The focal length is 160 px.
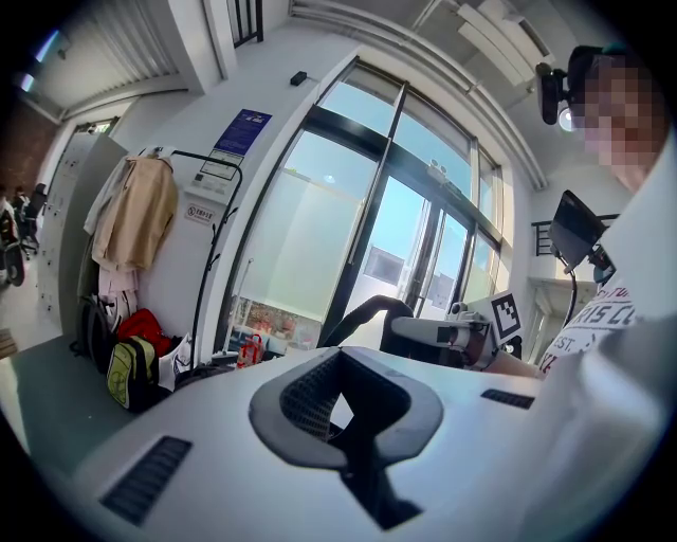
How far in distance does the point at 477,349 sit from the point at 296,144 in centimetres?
193.4

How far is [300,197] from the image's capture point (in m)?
1.40

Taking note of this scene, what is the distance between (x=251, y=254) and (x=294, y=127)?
127.2 cm

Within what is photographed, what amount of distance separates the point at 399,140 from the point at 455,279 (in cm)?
182.2

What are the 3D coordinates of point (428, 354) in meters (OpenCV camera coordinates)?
(0.123, 0.112, 0.185)

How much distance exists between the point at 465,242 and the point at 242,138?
2646 mm

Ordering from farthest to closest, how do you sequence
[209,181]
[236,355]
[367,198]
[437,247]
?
[437,247], [367,198], [236,355], [209,181]

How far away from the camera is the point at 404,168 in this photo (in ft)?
4.84

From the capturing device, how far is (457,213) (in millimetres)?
1704

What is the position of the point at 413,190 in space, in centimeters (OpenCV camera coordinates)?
(84.8, -91.4, 159.2)

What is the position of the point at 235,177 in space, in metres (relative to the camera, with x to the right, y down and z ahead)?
(-0.733, -0.675, 0.938)

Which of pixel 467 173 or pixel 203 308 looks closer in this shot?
pixel 203 308

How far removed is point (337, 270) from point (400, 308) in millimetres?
1300

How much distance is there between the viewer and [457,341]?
0.16m

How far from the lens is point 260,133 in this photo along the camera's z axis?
0.95m

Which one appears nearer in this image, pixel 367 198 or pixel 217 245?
pixel 217 245

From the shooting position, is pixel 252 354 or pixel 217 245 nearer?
pixel 217 245

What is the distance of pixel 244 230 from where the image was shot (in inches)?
47.71

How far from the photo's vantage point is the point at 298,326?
152.0cm

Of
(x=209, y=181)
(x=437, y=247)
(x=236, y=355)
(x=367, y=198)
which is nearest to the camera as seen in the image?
(x=209, y=181)

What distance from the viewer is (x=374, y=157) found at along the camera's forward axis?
4.854ft

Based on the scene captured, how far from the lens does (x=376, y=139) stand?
1.39m

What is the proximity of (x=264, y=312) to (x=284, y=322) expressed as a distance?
211 millimetres
